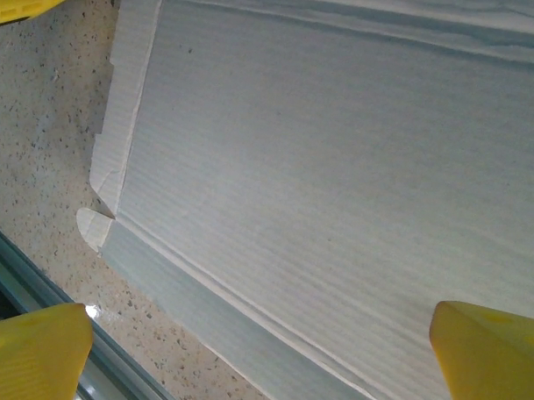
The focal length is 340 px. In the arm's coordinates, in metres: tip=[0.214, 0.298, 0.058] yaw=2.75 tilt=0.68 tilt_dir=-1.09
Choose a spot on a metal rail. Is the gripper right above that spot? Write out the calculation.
Metal rail: pixel (8, 264)
Spot straight below the gripper: (325, 276)
Gap right in the picture ~ -0.284 m
Gap up in the picture ~ -0.033 m (measured parallel to the ground, though from here the point appears above the landing spot)
Picture right, in the arm's axes = (cos(yaw), sin(yaw)) = (cos(2.75), sin(2.75)) = (-0.924, 0.382)
Picture up, in the arm's axes = (-sin(yaw), cos(yaw)) = (-0.382, -0.924)
Move = gap right * picture right + gap up * picture up = -0.284 * (-0.924, 0.382) + (-0.033) * (-0.382, -0.924) = (0.275, -0.078) m
Target = tip + move = (0.214, 0.298) + (0.275, -0.078) = (0.489, 0.220) m
Distance to move = sqrt(0.275**2 + (-0.078)**2) = 0.286 m
Lined up (within 0.02 m)? 0.286 >= 0.02, so no
